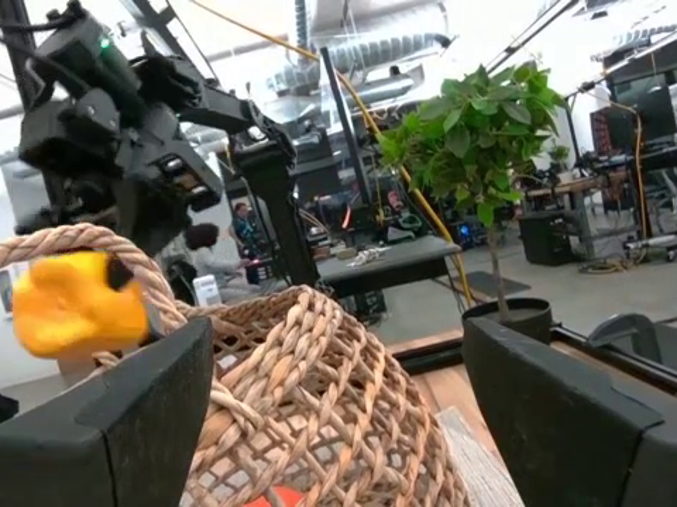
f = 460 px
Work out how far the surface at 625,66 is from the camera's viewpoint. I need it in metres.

about 5.194 metres

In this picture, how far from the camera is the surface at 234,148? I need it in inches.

about 27.2 inches

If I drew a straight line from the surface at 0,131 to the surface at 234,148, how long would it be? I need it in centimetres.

about 528.8 centimetres

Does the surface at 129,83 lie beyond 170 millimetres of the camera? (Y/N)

Y

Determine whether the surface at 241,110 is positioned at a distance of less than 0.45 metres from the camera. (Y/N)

N

